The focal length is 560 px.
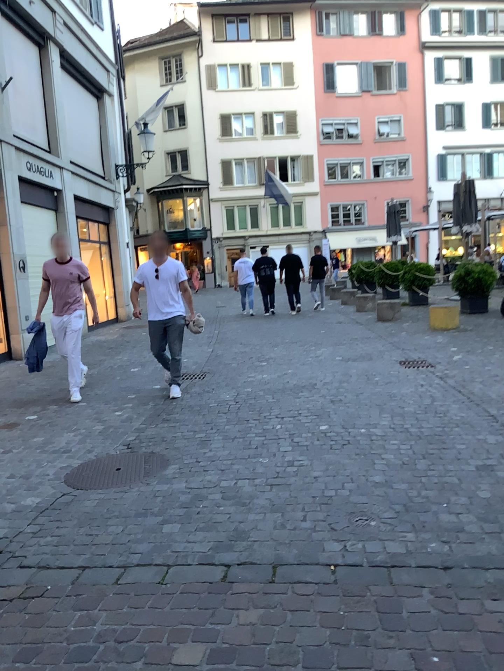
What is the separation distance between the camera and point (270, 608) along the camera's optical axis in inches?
82.9

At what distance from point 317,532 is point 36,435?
2952 mm

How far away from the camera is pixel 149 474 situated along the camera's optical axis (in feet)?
12.1

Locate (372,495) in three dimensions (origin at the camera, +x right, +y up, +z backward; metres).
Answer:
(0.67, -0.92, -3.06)

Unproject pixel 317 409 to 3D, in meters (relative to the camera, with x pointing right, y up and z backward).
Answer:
(0.59, -0.71, -4.91)

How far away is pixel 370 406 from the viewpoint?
4.86m

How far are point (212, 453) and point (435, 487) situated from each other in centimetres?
159

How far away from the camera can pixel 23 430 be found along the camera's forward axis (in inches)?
192

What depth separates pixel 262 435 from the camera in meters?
4.33

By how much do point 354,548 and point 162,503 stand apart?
1.18 metres

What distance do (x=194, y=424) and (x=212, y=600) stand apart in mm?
2628

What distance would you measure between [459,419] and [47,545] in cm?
308

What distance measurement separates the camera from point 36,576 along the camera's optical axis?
2527mm

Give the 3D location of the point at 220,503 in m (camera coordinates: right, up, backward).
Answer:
(-0.17, -0.98, -3.12)

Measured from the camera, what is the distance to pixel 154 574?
2436 millimetres

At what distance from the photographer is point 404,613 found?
2.02 meters

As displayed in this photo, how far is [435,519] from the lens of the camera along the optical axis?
2730mm
